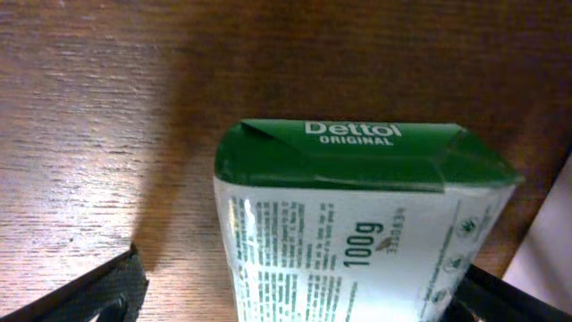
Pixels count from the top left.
[INFO] the point at (150, 70) depth estimate: 6.5 centimeters.
[INFO] the soap pack at (357, 224) depth from viewpoint: 5.0 centimeters.
[INFO] d(the point at (381, 68), the point at (150, 70)): 5.2 centimeters.
[INFO] the point at (121, 265) depth (from camera): 8.2 centimeters.
[INFO] the point at (518, 91) distance from viewpoint: 6.8 centimeters.
[INFO] the point at (63, 266) depth beyond the point at (381, 68): 3.2 centimeters.
[INFO] camera depth of the point at (257, 199): 4.9 centimeters.
[INFO] the point at (353, 86) depth from viewpoint: 6.7 centimeters.
